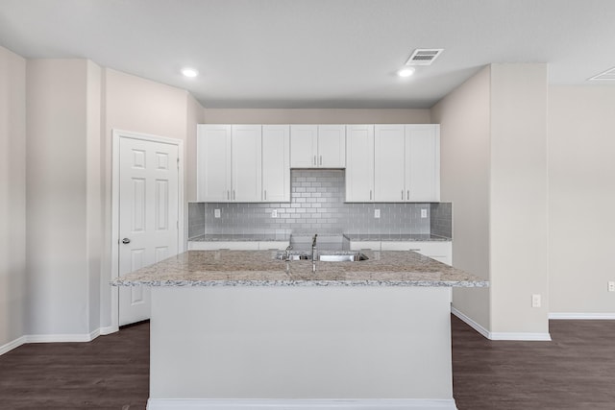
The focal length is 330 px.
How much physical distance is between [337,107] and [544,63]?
2374mm

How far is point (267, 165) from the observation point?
4395 millimetres

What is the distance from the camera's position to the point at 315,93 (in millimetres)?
4086

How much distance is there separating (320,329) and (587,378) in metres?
2.19

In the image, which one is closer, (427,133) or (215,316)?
(215,316)

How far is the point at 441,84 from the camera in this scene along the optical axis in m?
3.82

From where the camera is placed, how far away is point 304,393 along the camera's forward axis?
2012 millimetres

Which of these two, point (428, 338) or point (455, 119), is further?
point (455, 119)

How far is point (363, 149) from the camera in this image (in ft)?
14.4

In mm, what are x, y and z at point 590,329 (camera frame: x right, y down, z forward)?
(2991, 1321, 3445)

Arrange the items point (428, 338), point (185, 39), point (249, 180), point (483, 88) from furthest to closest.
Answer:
point (249, 180) > point (483, 88) > point (185, 39) > point (428, 338)

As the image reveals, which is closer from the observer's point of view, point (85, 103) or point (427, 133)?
point (85, 103)

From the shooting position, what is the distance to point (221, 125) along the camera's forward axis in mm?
4371

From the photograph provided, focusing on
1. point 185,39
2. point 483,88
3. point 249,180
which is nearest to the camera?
point 185,39

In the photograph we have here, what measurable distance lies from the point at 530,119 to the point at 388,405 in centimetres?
296

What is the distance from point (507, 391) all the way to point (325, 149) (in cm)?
317

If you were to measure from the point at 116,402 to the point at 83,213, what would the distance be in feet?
6.02

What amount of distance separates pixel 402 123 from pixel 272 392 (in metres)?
3.93

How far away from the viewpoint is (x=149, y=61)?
3.20m

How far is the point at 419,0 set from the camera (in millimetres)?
2225

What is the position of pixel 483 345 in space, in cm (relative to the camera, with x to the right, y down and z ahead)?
(166, 132, 307)

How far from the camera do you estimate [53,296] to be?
3.15m

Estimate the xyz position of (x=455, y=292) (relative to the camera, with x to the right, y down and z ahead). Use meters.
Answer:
(1.80, 1.06, 3.96)
